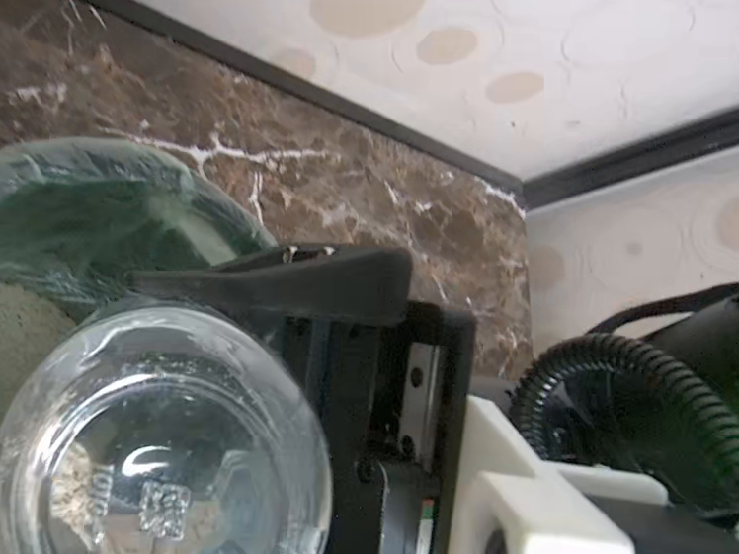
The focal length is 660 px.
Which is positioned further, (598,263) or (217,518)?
(598,263)

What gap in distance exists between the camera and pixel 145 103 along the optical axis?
55.6cm

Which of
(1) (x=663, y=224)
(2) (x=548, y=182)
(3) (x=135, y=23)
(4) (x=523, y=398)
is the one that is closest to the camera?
(4) (x=523, y=398)

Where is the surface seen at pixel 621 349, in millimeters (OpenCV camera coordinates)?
(75, 22, 241)

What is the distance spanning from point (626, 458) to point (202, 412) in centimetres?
15.0

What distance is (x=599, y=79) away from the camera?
0.806 metres

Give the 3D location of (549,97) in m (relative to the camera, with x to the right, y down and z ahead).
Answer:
(0.184, -0.185, 0.832)

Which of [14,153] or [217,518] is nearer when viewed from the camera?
[217,518]

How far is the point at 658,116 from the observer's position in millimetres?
883

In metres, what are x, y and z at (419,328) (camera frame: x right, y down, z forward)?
(0.013, 0.015, 0.218)

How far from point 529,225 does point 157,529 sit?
3.067ft

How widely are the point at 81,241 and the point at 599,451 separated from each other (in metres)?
0.246

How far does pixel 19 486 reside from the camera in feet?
0.430

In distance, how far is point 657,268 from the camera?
916 mm

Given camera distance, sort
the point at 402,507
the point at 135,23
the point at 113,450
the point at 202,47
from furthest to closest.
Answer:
1. the point at 202,47
2. the point at 135,23
3. the point at 402,507
4. the point at 113,450

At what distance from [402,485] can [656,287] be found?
2.533 ft

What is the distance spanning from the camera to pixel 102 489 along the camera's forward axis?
0.450 ft

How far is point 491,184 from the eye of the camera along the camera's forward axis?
92.2 centimetres

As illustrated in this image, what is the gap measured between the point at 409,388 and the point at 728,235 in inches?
29.59

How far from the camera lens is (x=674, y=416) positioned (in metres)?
0.227

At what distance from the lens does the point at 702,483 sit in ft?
0.726

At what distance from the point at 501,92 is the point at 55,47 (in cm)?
49.6

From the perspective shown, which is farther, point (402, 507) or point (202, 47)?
point (202, 47)
